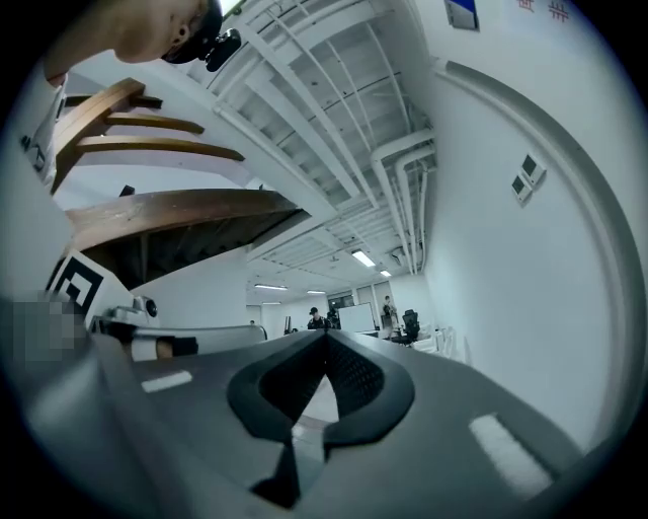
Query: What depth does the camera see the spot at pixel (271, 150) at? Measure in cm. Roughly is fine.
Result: About 90 cm
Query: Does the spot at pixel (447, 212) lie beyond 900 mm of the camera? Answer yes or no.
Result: Yes
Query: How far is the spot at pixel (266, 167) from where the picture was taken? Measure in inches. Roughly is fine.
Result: About 40 in
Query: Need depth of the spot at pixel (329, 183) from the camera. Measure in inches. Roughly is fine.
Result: About 61 in
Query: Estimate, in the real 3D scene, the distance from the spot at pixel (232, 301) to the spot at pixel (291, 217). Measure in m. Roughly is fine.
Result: About 1.34 m
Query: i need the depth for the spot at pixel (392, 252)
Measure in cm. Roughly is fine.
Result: About 319 cm
